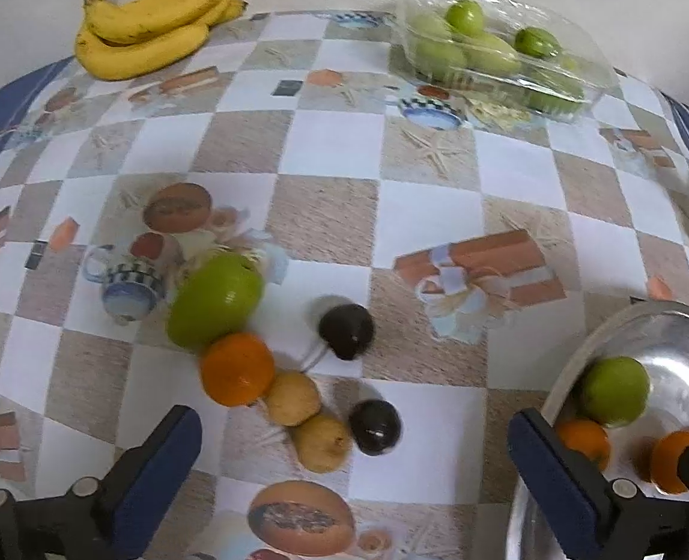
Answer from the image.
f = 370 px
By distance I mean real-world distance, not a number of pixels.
[INFO] line length pixel <319, 17> to pixel <564, 105>: 0.266 m
[INFO] line length pixel <301, 508> to pixel <180, 398>: 0.086 m
[INFO] line length pixel <59, 244> to pixel <374, 192>: 0.238 m
